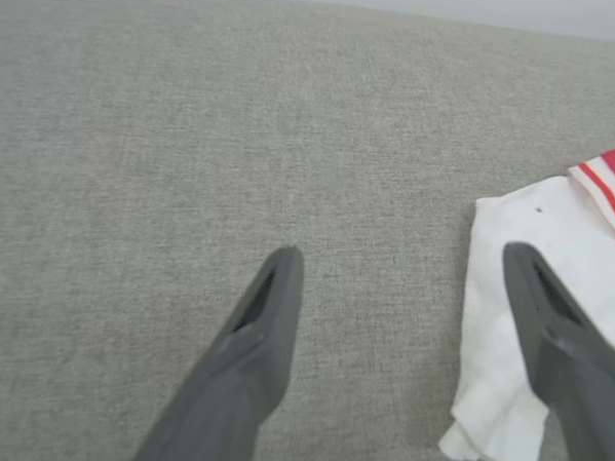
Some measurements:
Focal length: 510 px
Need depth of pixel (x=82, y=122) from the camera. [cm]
Around 24.3 cm.

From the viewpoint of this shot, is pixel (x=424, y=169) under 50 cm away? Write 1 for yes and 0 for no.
1

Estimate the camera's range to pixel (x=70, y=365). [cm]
Around 17.7 cm.

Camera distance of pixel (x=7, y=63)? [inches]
Around 10.7 in.

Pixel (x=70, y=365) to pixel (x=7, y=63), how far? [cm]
Around 17.2 cm.

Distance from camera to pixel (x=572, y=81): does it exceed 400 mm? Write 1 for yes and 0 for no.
0

